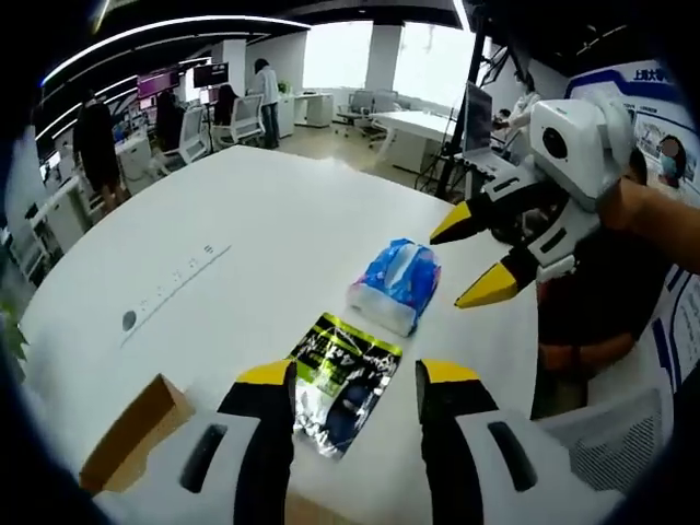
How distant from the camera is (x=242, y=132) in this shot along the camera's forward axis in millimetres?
2200

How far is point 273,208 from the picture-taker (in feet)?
1.59

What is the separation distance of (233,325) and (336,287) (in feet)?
0.53

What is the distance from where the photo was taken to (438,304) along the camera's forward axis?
0.34 metres

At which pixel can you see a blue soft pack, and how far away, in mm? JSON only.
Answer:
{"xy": [395, 282], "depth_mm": 280}

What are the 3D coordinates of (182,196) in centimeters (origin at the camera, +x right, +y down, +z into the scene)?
(-51.1, -18.8, 51.0)

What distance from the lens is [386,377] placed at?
0.25m

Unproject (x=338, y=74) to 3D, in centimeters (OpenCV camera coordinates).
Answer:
(-41.7, -399.0, 377.1)

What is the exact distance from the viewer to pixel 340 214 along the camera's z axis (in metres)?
0.49

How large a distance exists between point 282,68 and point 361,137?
285.3 centimetres

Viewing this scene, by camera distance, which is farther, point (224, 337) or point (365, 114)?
point (365, 114)

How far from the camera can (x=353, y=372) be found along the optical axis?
251 millimetres

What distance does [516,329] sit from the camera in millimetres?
310

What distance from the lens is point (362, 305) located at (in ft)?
1.00

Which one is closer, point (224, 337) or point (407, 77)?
point (224, 337)

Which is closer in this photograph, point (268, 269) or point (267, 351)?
point (267, 351)

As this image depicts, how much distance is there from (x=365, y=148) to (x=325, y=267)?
133.96 inches

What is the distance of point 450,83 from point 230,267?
4734 millimetres
